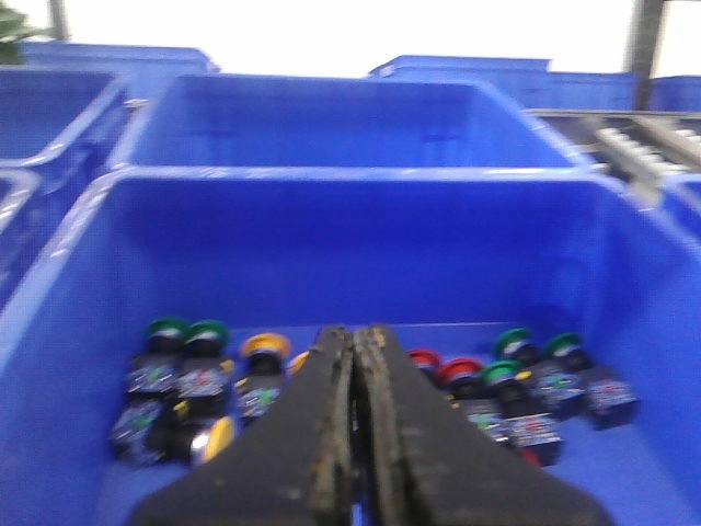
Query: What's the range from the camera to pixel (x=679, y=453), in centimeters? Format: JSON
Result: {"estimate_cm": 38.6}
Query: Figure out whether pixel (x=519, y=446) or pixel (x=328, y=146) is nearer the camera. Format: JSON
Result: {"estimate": "pixel (x=519, y=446)"}
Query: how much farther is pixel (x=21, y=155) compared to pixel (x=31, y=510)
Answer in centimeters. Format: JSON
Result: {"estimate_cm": 42.2}
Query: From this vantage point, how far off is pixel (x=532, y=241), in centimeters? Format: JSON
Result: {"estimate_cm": 49.1}
